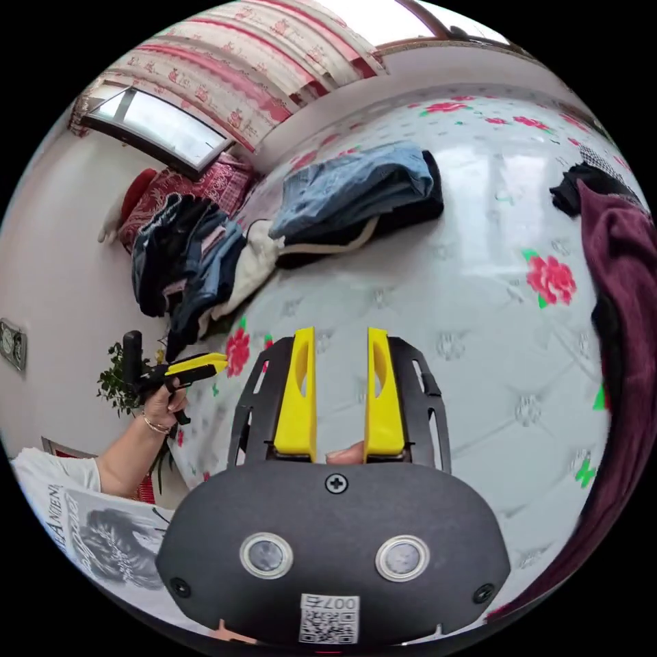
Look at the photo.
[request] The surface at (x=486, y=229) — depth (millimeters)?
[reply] Roughly 244 mm
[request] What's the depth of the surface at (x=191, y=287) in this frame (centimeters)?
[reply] Roughly 52.3 cm
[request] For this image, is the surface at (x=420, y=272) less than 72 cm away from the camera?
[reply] Yep
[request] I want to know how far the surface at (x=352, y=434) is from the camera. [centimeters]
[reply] Roughly 28.0 cm
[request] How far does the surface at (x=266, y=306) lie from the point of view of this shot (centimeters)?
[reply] Roughly 56.1 cm
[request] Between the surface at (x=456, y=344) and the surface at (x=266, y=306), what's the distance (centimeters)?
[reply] Roughly 50.1 cm
